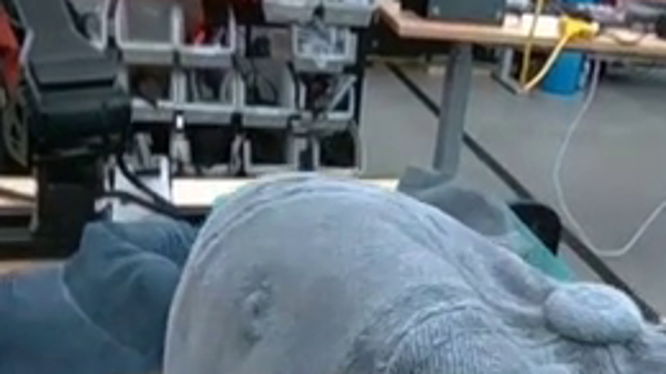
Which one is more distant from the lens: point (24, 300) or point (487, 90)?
point (487, 90)
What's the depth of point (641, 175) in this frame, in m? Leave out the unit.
3.65
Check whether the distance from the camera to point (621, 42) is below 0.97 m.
No.
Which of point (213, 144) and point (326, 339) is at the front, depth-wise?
point (326, 339)
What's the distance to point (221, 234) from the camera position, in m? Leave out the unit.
0.15
